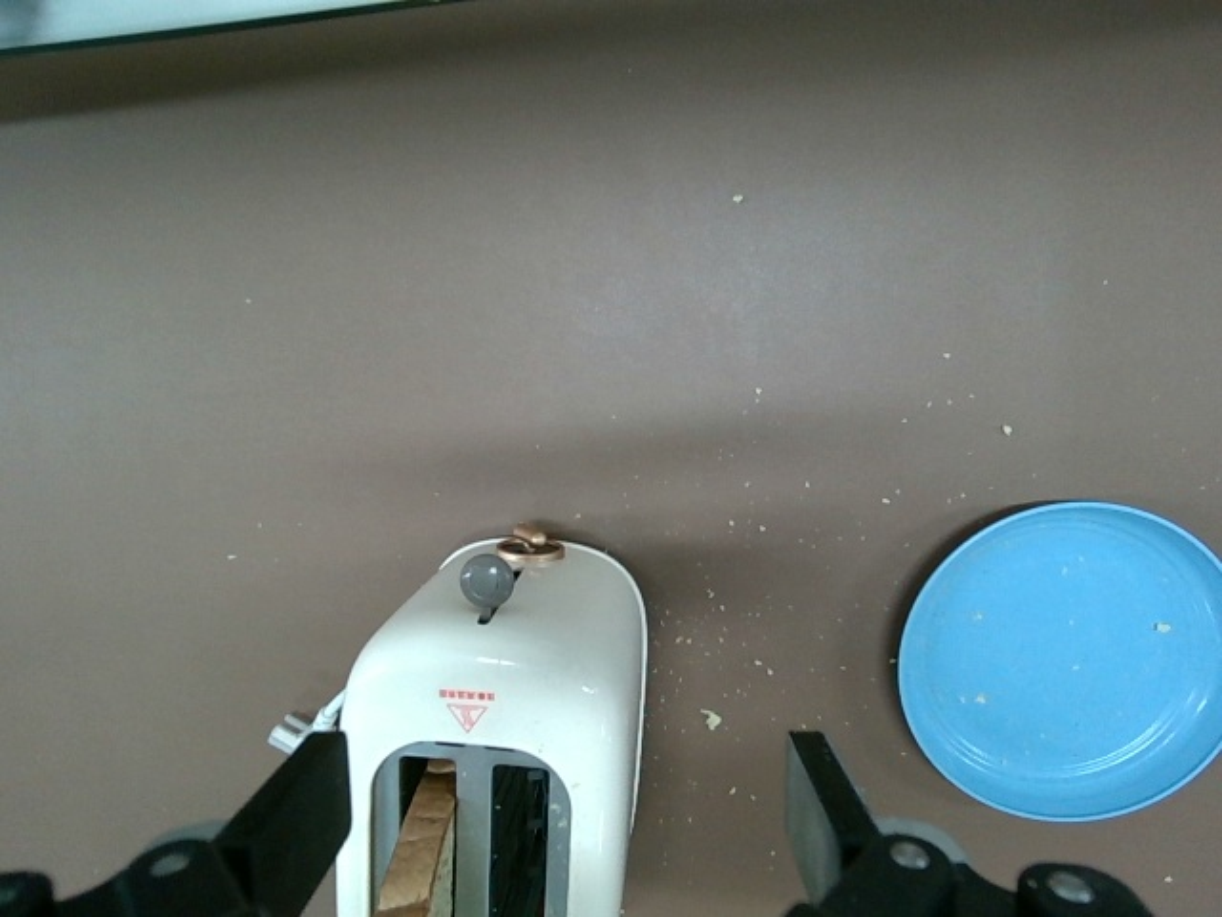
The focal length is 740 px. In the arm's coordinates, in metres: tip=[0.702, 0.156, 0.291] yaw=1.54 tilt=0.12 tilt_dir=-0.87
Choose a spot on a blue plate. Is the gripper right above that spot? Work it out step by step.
Blue plate: pixel (1062, 640)
Spot straight below the gripper: (643, 486)
Offset right in the picture: about 0.254 m
Offset up in the picture: about -0.096 m
Picture right, in the arm's axes = (cos(yaw), sin(yaw)) = (cos(1.54), sin(1.54)) = (0.031, 1.000)
Picture up, in the arm's axes = (-sin(yaw), cos(yaw)) = (-1.000, 0.031)
Move = offset right * picture right + offset up * picture up = 0.254 * (0.031, 1.000) + (-0.096) * (-1.000, 0.031) = (0.104, 0.251) m
New position = tip + move = (0.702, 0.156) + (0.104, 0.251) = (0.806, 0.407) m
Distance to move = sqrt(0.104^2 + 0.251^2) = 0.272 m
Lined up (within 0.02 m)? 0.272 >= 0.02, so no
